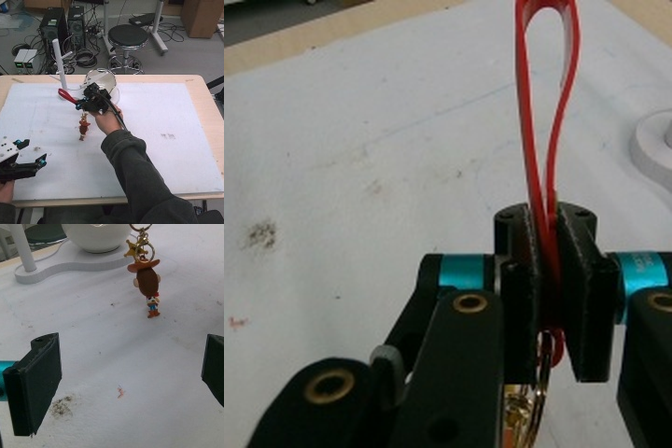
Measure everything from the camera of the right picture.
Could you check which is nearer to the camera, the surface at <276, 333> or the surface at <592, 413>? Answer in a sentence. Measured from the camera, the closer of the surface at <276, 333> and the surface at <592, 413> is the surface at <592, 413>.
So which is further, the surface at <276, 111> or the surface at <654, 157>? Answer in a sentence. Given the surface at <276, 111> and the surface at <654, 157>, the farther one from the lens is the surface at <276, 111>.
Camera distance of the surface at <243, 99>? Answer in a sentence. The camera sees the surface at <243, 99> at a depth of 34.3 centimetres.
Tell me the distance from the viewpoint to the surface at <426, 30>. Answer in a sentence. The surface at <426, 30> is at a depth of 36.9 centimetres.
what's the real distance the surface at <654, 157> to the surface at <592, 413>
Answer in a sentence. The surface at <592, 413> lies at a distance from the surface at <654, 157> of about 15.3 centimetres.
